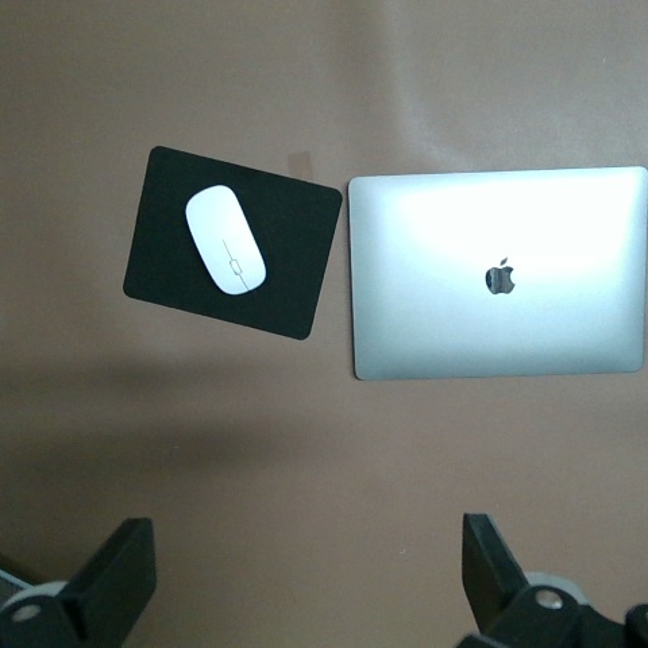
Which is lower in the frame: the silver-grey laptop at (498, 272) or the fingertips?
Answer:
the fingertips
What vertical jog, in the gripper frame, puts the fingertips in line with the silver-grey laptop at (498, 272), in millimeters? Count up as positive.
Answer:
89
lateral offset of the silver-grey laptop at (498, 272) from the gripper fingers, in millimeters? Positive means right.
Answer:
169
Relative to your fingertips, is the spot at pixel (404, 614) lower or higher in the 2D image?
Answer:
lower
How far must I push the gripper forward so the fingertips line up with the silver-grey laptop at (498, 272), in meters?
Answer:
0.385
